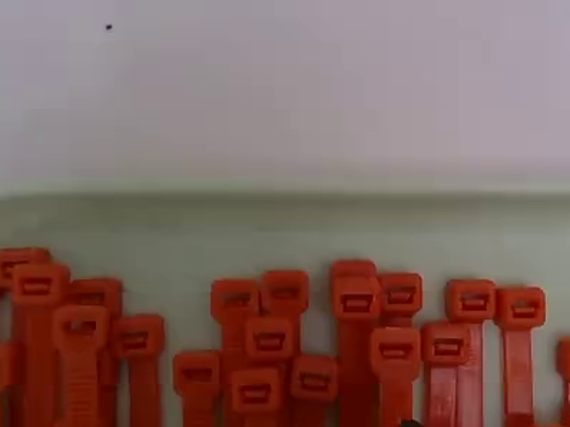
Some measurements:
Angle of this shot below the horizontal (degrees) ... 77
